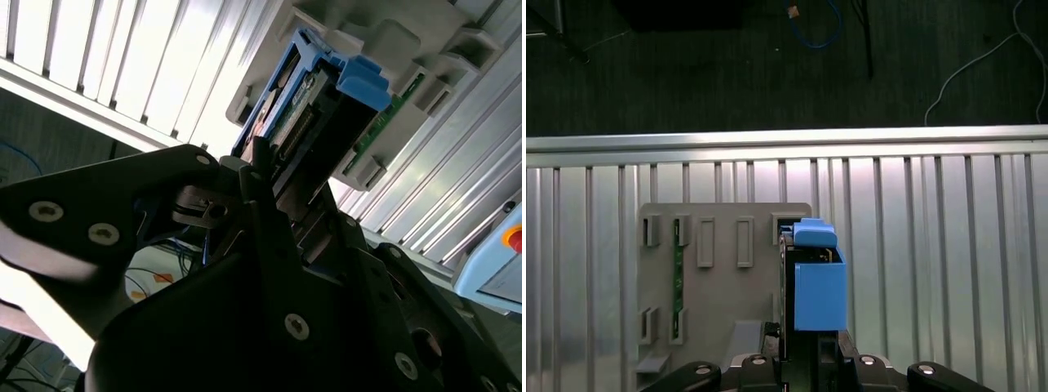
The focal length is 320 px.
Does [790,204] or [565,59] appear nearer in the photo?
[790,204]

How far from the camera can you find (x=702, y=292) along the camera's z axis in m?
0.38

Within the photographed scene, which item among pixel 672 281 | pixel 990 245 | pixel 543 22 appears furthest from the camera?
pixel 543 22

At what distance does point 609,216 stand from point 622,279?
0.256 ft

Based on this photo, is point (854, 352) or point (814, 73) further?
point (814, 73)

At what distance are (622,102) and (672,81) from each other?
209mm

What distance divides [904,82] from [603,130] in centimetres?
117.6

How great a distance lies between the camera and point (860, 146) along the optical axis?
40.7 cm

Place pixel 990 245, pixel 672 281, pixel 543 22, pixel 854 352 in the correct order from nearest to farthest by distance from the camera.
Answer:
pixel 854 352 < pixel 672 281 < pixel 990 245 < pixel 543 22

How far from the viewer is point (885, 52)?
4.164 feet

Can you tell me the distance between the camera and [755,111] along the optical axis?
1233 millimetres

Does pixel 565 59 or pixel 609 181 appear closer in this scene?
pixel 609 181

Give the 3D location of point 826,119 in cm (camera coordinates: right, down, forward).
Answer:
(15.1, -31.0, 124.4)

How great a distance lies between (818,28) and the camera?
1.26m

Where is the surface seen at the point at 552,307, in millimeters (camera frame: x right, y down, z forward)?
(-283, 129, 384)

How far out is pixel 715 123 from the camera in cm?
122.4

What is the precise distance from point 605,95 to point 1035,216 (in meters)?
1.36

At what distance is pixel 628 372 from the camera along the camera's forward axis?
384 millimetres

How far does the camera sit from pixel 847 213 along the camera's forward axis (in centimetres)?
40.5

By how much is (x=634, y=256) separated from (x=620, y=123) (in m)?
1.00

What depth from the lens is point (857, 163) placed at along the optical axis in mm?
407

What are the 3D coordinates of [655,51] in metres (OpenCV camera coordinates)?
(-0.507, -0.571, 1.227)

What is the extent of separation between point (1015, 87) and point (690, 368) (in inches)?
63.13
